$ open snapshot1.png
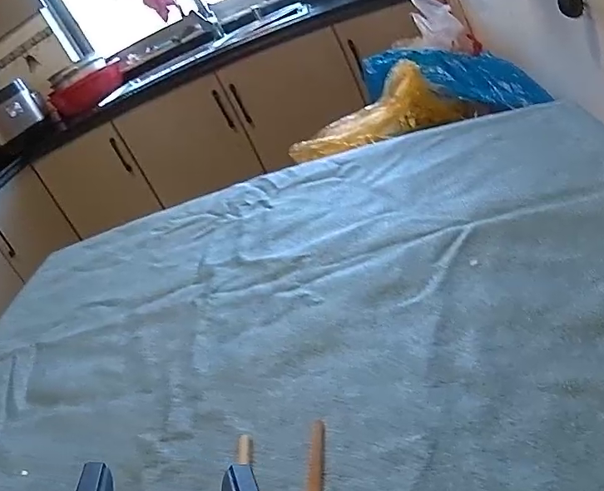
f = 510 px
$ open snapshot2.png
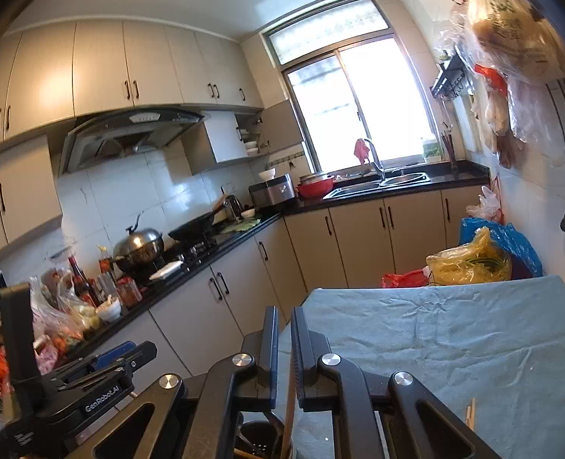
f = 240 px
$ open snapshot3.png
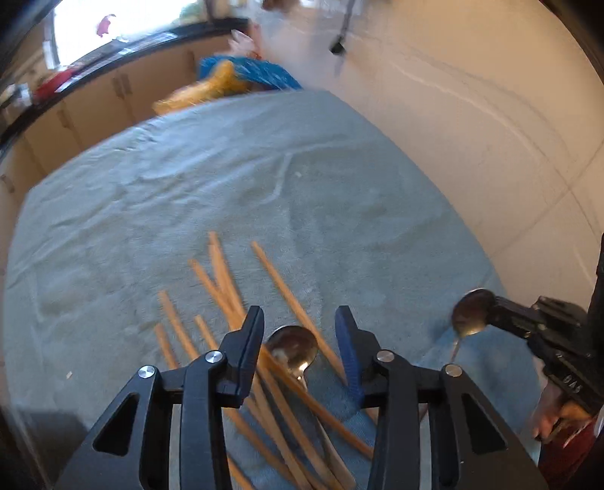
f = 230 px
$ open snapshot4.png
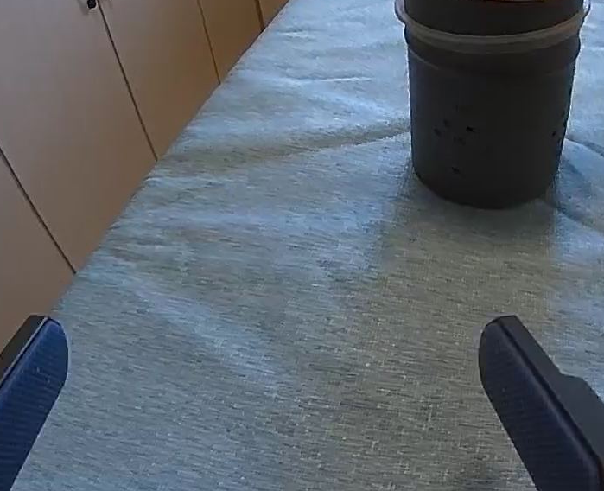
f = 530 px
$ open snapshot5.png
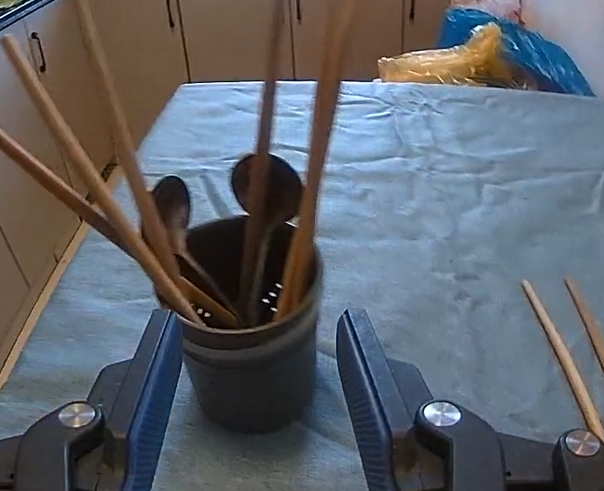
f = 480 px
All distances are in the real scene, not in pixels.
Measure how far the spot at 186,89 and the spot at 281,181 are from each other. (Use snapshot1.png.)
40.4 inches
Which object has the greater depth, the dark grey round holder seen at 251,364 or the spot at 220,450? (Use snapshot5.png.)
The spot at 220,450
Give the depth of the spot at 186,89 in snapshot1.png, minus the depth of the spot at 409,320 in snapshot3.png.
49.6 inches
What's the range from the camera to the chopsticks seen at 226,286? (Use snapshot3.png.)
7.4 inches
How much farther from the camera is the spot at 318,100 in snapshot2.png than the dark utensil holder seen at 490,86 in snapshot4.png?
68.5 inches
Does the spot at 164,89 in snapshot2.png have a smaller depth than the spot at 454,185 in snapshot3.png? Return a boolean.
False
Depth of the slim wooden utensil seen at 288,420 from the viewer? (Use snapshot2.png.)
6.0 inches
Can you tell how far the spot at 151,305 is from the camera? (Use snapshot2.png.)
31.7 inches
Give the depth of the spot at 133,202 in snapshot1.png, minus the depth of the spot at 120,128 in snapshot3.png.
30.8 inches
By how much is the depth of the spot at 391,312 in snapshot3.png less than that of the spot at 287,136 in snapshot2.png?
72.6 inches
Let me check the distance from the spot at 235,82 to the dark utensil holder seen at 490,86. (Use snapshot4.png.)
7.5 inches
